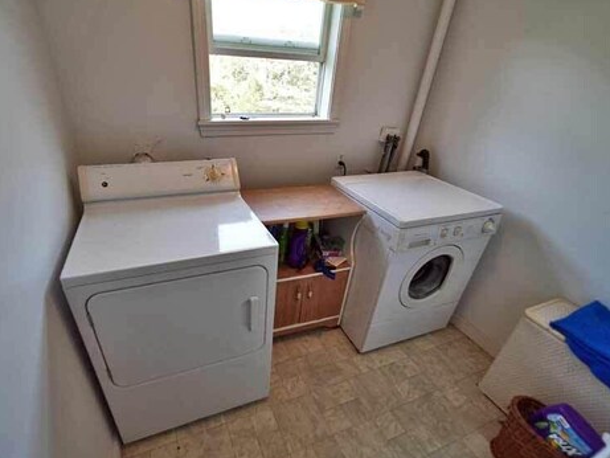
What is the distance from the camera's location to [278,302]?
1752 mm

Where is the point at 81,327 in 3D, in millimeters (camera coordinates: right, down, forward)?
(-767, 337, 916)

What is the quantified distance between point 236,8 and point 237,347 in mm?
1700

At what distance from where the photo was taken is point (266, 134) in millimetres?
1857

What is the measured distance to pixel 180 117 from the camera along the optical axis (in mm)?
1608

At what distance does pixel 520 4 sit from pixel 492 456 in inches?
89.1

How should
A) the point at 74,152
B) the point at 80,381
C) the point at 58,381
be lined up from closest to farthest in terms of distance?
1. the point at 58,381
2. the point at 80,381
3. the point at 74,152

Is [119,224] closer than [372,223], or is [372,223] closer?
[119,224]

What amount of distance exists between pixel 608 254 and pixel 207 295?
71.0 inches

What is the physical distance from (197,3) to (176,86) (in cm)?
38

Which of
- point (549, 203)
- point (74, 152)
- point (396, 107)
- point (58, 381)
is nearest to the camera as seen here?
point (58, 381)

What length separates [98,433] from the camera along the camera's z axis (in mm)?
1049

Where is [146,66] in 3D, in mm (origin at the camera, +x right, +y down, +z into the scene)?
(-798, -800, 1445)

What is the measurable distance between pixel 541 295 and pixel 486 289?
0.99 feet

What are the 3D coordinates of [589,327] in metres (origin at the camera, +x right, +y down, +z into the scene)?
(1.23, 0.44, 1.44)

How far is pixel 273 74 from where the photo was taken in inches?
72.7

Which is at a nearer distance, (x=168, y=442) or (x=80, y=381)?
(x=80, y=381)

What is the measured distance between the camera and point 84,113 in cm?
140

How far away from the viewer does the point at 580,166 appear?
5.22 feet

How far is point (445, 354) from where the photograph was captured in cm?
204

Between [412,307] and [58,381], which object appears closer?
[58,381]

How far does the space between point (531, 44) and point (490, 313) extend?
4.98ft

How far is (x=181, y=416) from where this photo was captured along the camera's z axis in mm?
1319
